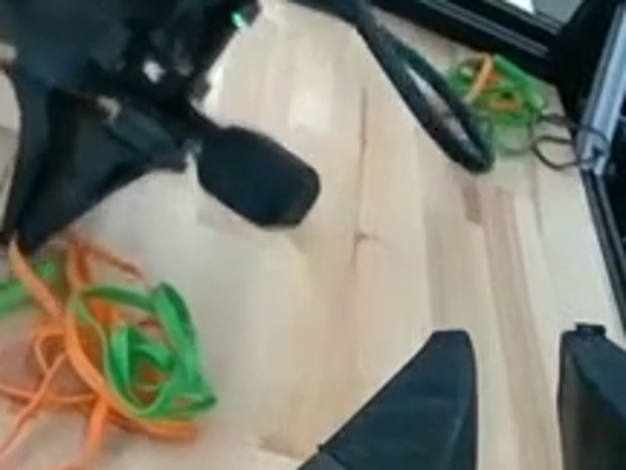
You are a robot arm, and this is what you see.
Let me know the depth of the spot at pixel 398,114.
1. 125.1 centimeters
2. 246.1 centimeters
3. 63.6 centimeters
3. 63.6 centimeters
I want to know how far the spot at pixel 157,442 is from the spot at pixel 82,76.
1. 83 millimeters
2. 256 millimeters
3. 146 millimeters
3. 146 millimeters
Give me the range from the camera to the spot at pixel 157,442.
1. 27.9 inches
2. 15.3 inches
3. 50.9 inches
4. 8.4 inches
2. 15.3 inches
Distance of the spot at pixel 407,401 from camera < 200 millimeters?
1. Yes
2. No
1. Yes
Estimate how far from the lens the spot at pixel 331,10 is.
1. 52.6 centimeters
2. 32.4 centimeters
2. 32.4 centimeters
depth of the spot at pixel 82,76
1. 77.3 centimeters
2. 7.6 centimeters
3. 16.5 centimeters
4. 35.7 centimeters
4. 35.7 centimeters
